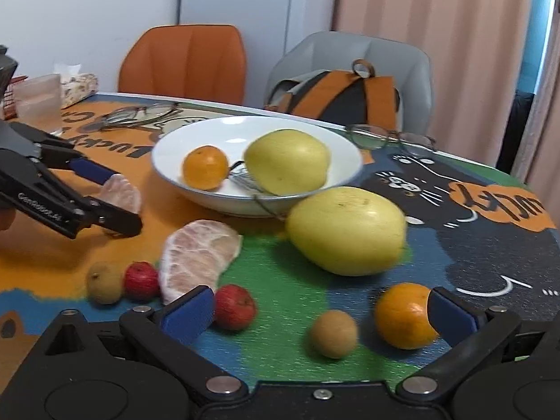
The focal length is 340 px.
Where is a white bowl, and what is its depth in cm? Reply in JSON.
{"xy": [169, 149], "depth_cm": 31.0}
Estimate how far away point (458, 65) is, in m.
1.34
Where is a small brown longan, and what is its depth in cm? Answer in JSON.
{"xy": [334, 334], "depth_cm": 16.4}
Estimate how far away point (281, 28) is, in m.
1.06
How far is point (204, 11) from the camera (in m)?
1.08
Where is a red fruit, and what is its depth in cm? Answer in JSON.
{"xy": [140, 279], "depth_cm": 17.7}
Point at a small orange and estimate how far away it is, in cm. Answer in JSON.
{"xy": [404, 323], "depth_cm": 16.8}
